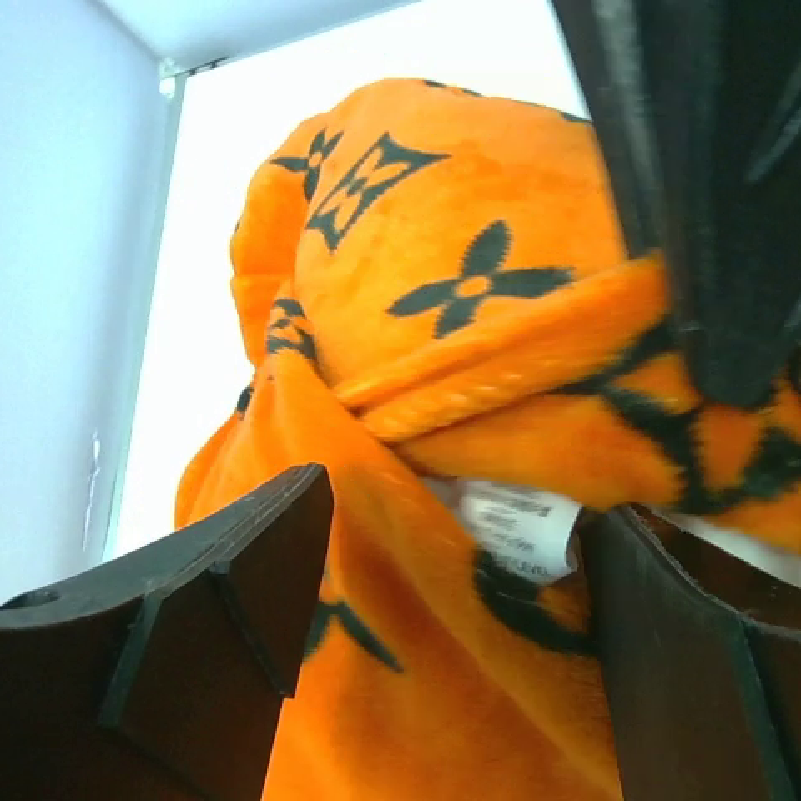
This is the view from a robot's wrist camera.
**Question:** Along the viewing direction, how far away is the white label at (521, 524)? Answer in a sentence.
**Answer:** From where the picture was taken, the white label at (521, 524) is about 122mm away.

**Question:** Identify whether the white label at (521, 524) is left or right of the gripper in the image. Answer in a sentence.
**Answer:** To reach the white label at (521, 524), the hand has to go right.

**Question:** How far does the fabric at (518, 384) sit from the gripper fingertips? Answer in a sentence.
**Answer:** The fabric at (518, 384) lies roughly 41mm from the fingertips.

